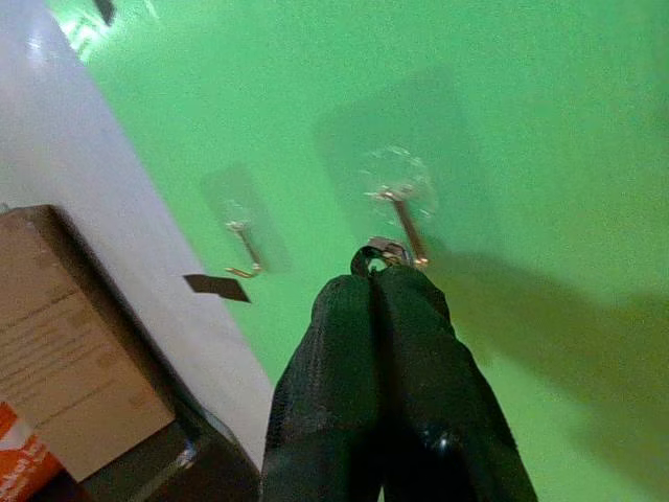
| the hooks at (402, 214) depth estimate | 11.8 cm |
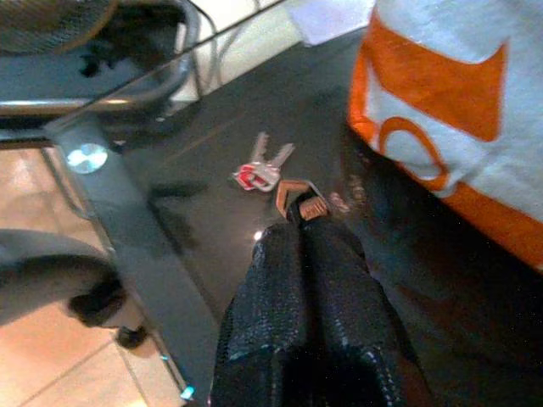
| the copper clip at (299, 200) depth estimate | 10.5 cm |
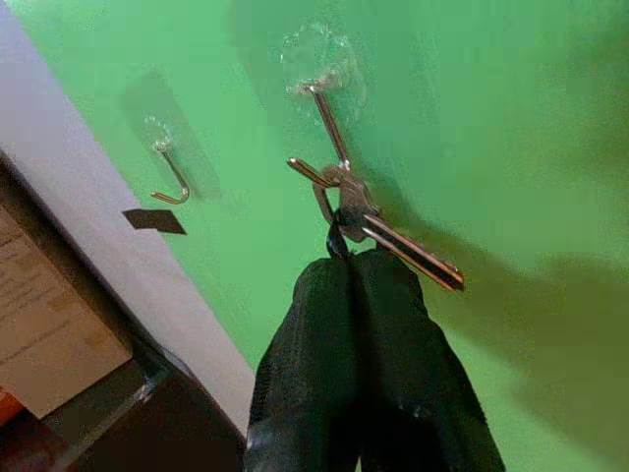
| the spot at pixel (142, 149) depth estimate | 19.3 cm |
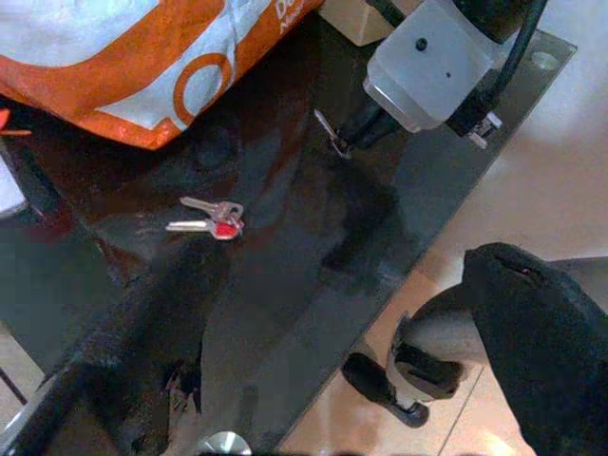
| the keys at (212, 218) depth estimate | 24.4 cm |
